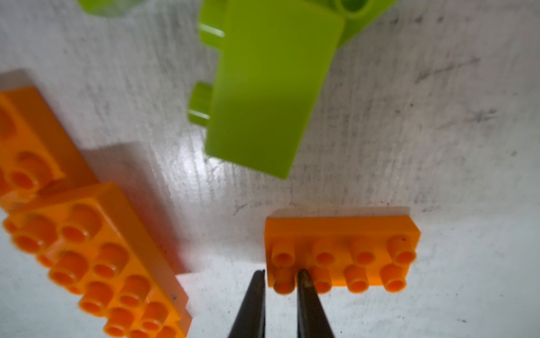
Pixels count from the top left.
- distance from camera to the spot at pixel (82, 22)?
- 7 cm.
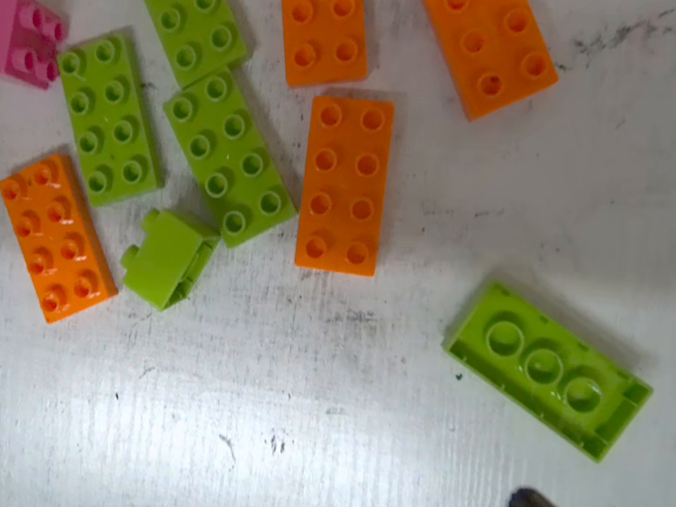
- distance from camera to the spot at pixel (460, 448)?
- 23 cm.
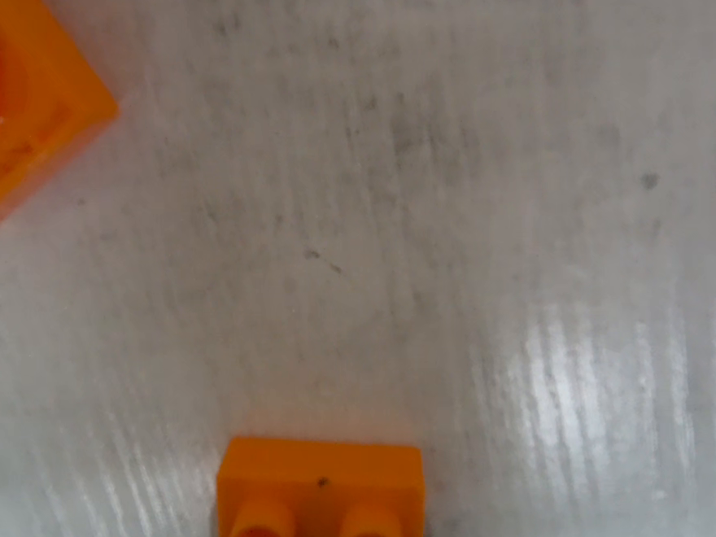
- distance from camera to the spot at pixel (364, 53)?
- 8 cm.
